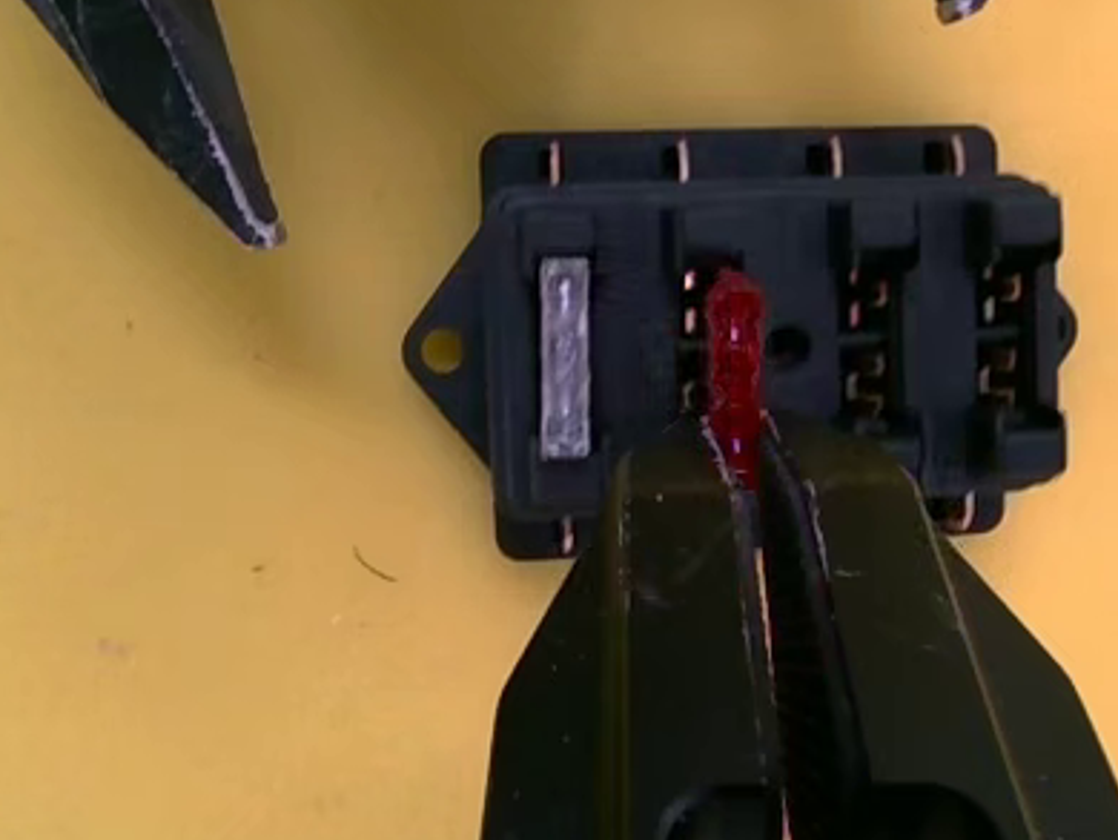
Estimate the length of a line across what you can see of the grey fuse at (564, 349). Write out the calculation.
Physical span ≈ 2.2 cm
Edge pixels: (564, 256), (564, 460)
Span in pixels = 460 − 256 = 204 px
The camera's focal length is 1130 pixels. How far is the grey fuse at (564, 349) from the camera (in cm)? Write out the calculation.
Depth = focal length × physical span / span in pixels = 1130 × 2.2 / 204 = 12.2 cm
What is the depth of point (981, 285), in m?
0.132
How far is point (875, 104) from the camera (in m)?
0.148
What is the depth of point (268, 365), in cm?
13.7
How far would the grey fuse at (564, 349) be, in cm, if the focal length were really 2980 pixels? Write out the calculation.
Depth = focal length × physical span / span in pixels = 2980 × 2.2 / 204 = 32.1 cm
